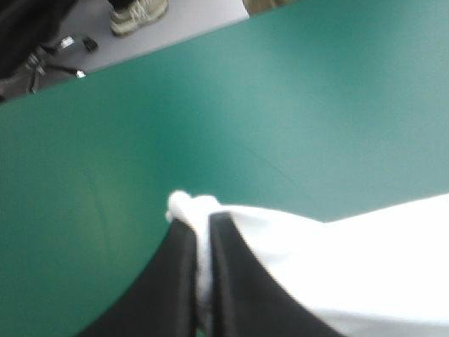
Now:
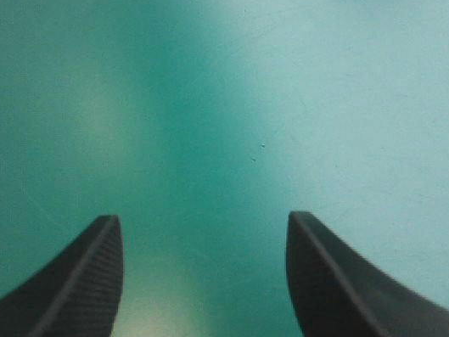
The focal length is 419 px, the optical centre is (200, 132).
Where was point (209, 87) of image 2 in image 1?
hidden
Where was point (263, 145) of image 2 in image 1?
hidden
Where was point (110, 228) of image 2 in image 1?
on the gripper
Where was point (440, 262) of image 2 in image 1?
out of view
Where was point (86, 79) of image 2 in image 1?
[127, 239]
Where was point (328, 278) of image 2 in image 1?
on the gripper
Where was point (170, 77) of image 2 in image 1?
hidden
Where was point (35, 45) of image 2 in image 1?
[85, 206]
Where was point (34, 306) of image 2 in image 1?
on the gripper
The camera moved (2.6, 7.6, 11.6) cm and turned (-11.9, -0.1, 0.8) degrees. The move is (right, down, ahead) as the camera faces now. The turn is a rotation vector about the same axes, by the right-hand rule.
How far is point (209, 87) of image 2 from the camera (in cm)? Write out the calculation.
In image 1: hidden, so can't triangulate
Estimated depth ≈ 36.9 cm
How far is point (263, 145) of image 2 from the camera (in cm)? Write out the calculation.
In image 1: hidden, so can't triangulate
Estimated depth ≈ 33.7 cm
